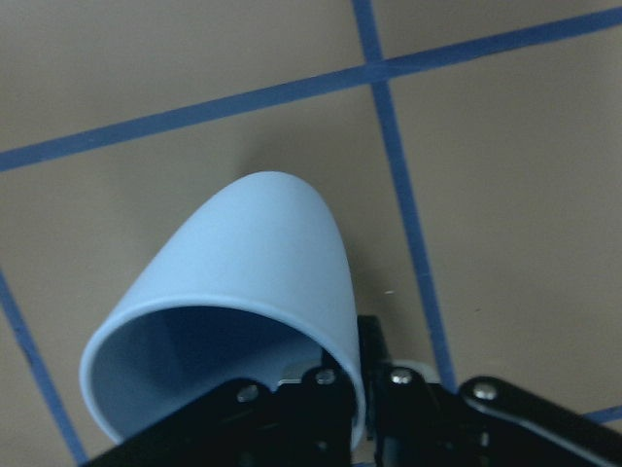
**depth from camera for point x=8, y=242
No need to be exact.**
The camera is 25 cm from point x=8, y=242.

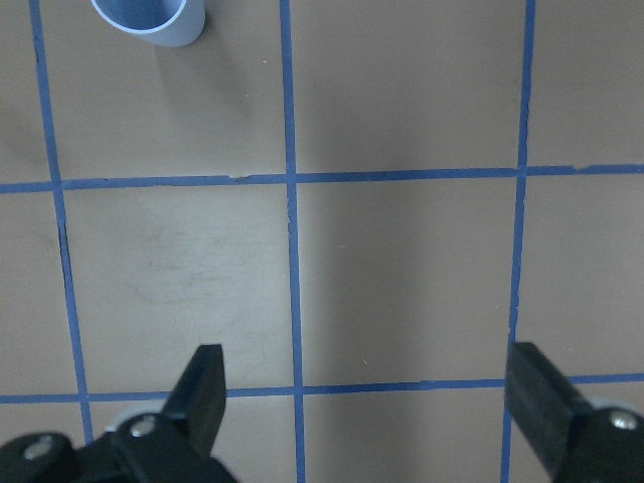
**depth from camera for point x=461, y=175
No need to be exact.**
The camera is 49 cm from point x=461, y=175.

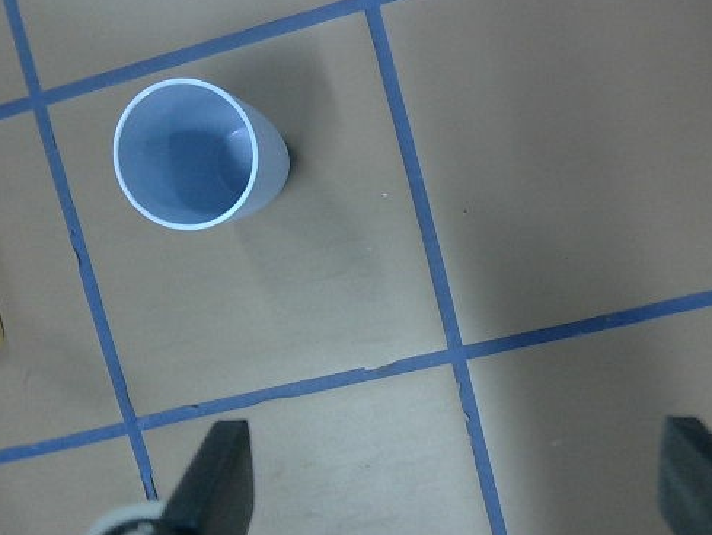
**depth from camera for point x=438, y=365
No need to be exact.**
The camera is 45 cm from point x=438, y=365.

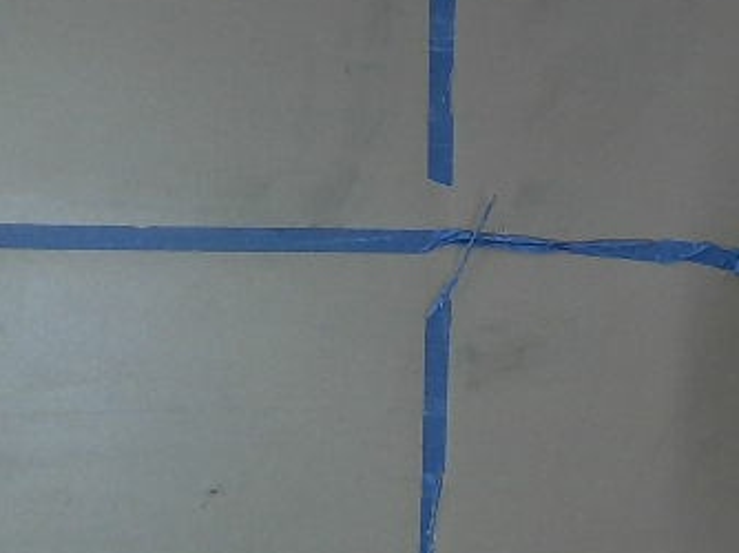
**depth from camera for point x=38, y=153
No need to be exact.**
The camera is 41 cm from point x=38, y=153.

